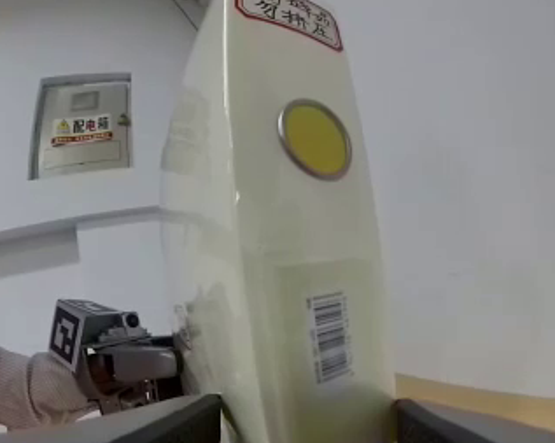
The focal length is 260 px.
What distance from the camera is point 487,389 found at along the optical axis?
351 millimetres

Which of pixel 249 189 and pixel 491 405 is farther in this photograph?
pixel 491 405

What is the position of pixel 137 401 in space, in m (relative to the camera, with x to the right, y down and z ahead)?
(-0.168, 0.200, 0.247)

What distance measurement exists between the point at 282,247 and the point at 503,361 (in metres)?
0.53

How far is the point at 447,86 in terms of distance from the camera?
0.41 meters

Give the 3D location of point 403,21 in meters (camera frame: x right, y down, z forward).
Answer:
(0.247, -0.429, 0.460)

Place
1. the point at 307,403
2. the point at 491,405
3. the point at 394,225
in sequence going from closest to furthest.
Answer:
the point at 307,403 → the point at 491,405 → the point at 394,225

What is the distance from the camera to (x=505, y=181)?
341 mm

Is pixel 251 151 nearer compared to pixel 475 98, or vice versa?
pixel 251 151

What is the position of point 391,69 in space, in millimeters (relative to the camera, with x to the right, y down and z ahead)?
(233, -335, 508)

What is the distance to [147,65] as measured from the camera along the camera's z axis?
1.19 m

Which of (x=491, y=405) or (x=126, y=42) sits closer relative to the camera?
(x=491, y=405)

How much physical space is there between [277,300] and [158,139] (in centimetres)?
124.0

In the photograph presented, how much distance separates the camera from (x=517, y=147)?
0.32 m

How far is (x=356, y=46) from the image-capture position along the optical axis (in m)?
0.58

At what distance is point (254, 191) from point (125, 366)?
245mm

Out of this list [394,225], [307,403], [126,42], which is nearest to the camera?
[307,403]

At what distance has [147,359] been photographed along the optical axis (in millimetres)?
213

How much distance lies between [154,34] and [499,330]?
1.82m

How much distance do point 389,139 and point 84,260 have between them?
3.643ft

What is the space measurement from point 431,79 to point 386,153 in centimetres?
17.8

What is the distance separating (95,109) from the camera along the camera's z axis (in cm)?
106.9

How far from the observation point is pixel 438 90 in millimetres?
425
